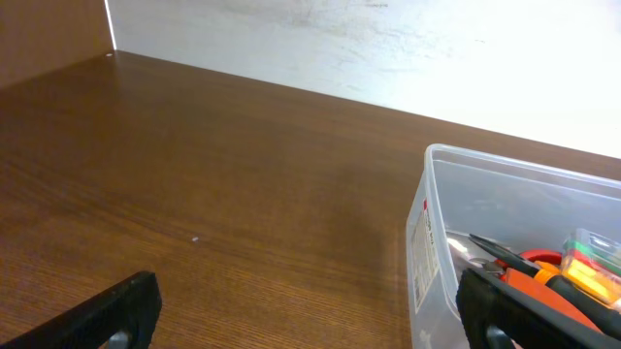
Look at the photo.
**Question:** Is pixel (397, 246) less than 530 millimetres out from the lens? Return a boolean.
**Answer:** true

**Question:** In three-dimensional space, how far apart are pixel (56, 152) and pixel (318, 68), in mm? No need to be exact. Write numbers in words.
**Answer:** four hundred twenty-six millimetres

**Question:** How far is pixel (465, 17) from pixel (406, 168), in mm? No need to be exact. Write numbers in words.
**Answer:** two hundred sixty-nine millimetres

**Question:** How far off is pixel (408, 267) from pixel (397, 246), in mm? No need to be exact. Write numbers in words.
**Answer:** thirty-four millimetres

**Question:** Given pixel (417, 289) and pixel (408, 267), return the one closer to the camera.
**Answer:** pixel (417, 289)

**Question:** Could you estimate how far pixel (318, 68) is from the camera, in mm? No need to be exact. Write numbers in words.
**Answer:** five hundred ninety-six millimetres

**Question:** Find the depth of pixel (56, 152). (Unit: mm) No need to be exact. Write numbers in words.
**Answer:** three hundred seventy-seven millimetres

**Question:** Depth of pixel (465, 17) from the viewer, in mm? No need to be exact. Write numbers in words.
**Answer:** four hundred ninety-six millimetres

